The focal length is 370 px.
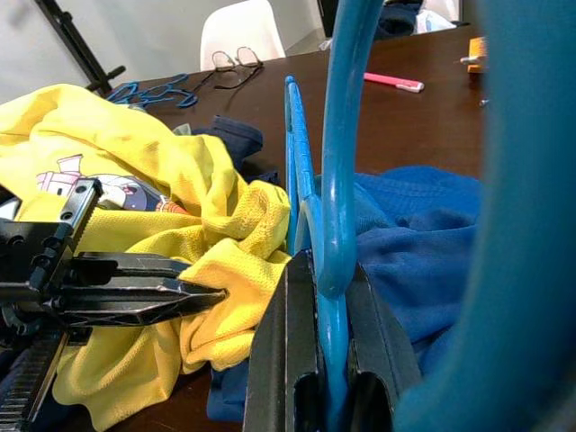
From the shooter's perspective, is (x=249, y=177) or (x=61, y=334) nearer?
(x=61, y=334)

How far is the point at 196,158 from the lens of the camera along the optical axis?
0.916ft

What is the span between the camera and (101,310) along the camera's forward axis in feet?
0.57

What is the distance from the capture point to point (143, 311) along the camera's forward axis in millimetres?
177

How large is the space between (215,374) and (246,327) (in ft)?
0.17

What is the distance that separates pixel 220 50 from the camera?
36.71 inches

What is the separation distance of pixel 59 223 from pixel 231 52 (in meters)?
0.84

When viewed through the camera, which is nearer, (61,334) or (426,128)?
(61,334)

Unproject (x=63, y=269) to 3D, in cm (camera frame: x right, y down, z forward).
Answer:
(-10.6, 2.8, 17.4)

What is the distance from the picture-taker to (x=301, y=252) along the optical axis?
0.324ft

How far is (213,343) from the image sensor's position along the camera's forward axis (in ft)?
0.63

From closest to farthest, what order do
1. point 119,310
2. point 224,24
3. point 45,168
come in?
1. point 119,310
2. point 45,168
3. point 224,24

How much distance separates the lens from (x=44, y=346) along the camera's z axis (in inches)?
6.63

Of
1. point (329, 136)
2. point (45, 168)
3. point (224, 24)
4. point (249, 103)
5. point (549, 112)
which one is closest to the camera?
point (549, 112)

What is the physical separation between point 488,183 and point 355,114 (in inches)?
1.11

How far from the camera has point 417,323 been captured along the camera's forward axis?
178 millimetres

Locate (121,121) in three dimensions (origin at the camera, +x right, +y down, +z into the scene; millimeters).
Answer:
(-149, -81, 329)

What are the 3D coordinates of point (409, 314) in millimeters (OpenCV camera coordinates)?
(61, 51, 180)

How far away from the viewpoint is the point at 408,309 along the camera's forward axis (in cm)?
18.2

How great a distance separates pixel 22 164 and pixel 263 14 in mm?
720

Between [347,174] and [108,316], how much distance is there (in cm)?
15.5

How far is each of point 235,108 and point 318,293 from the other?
1.843 ft
